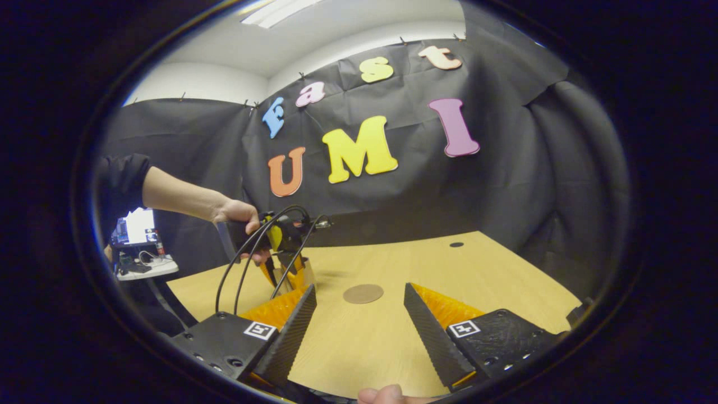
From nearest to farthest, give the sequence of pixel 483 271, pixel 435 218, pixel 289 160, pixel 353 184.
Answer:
pixel 483 271
pixel 435 218
pixel 353 184
pixel 289 160

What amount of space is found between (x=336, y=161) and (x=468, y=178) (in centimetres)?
61.3

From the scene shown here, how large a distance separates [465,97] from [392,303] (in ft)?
2.961

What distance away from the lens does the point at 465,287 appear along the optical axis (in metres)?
0.276

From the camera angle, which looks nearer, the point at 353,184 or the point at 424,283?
the point at 424,283

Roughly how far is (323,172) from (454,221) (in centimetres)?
67.0

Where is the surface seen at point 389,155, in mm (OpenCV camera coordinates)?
(124, -254, 743)

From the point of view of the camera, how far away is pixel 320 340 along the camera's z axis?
193mm

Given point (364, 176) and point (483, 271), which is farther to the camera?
point (364, 176)

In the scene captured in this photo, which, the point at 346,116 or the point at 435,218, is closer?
the point at 435,218

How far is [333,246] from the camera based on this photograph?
0.886 metres

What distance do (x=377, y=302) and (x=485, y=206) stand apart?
60.0cm

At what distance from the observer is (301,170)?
37.55 inches

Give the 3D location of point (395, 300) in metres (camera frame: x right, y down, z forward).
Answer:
(0.066, 0.201, 0.296)

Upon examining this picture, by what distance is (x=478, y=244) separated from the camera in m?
0.485

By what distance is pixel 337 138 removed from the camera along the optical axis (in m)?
0.859

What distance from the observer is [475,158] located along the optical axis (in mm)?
587

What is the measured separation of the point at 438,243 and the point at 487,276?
0.339 metres

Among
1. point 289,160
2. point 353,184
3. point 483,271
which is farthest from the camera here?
point 289,160

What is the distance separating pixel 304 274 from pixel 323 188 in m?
0.612

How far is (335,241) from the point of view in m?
0.884

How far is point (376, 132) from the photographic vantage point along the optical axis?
30.06 inches

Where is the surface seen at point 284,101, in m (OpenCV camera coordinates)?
(-0.582, -0.913, 1.048)
